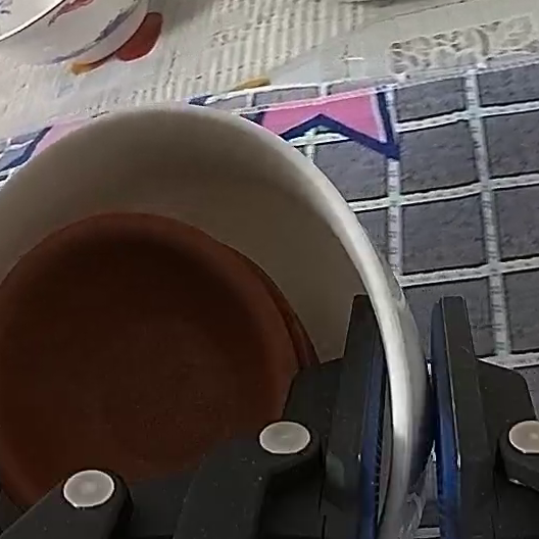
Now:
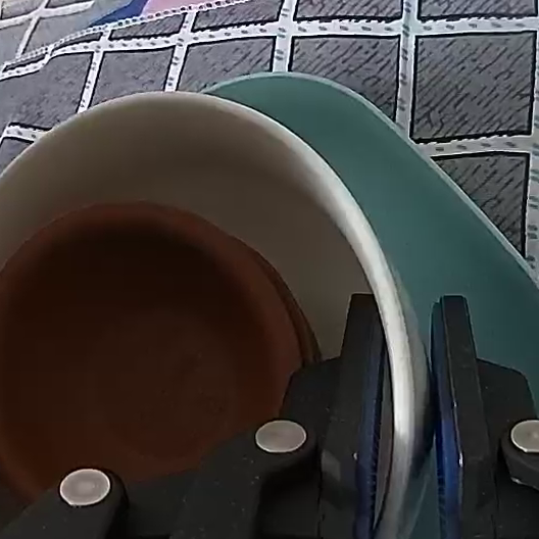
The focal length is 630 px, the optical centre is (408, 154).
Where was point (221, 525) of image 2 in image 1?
on the gripper
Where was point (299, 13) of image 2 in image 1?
hidden
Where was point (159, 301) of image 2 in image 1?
moved
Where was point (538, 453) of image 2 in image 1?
on the gripper
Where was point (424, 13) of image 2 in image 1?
hidden
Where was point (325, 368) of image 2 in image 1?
on the gripper
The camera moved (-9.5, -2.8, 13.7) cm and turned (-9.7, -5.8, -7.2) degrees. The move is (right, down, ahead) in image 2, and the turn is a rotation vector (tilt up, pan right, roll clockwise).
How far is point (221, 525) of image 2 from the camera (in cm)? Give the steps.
In image 1: it moves with the camera, so can't triangulate
Depth ≈ 6.2 cm
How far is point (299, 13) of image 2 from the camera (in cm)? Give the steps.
In image 1: hidden, so can't triangulate
Depth ≈ 20.3 cm
